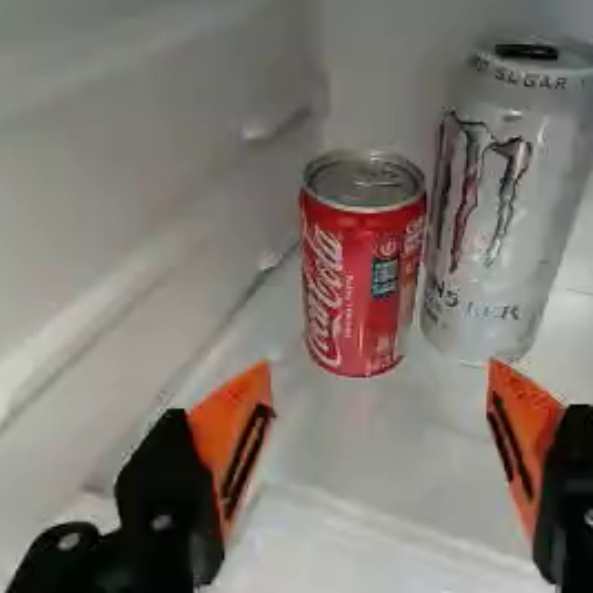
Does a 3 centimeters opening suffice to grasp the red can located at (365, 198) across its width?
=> No
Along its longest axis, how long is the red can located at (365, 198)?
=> About 10.7 centimeters, I think.
